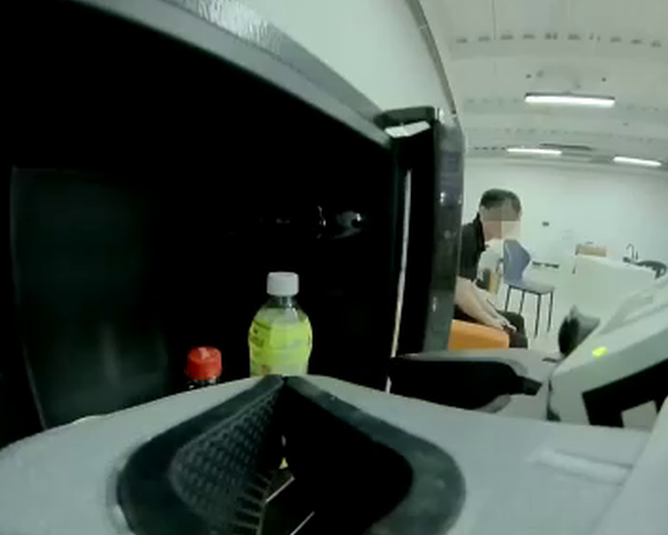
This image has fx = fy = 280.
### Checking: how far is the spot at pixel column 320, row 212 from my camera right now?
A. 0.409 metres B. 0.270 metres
B

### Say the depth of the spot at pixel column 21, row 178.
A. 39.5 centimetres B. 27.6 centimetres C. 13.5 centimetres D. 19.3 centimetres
D

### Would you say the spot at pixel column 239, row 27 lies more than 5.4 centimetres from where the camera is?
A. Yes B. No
A

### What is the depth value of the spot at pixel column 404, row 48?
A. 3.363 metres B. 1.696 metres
B

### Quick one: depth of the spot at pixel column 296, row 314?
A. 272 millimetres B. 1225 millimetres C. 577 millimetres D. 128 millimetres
A

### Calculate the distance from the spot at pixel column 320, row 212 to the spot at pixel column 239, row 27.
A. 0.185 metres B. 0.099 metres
A

